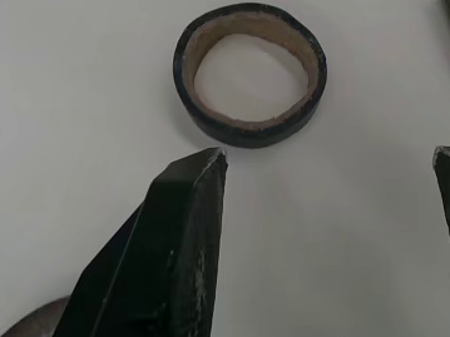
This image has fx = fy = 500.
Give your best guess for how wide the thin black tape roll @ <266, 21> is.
Best guess: 0.042 metres.
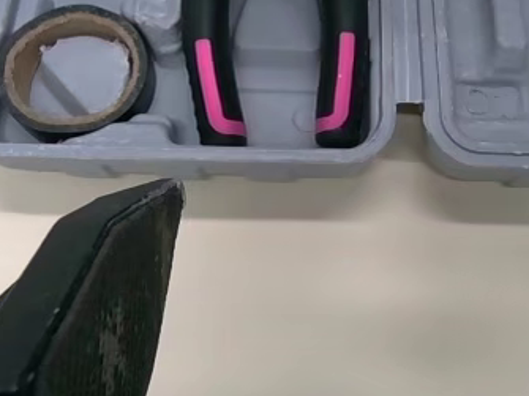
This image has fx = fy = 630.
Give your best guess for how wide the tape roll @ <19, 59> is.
Best guess: 0.042 metres.
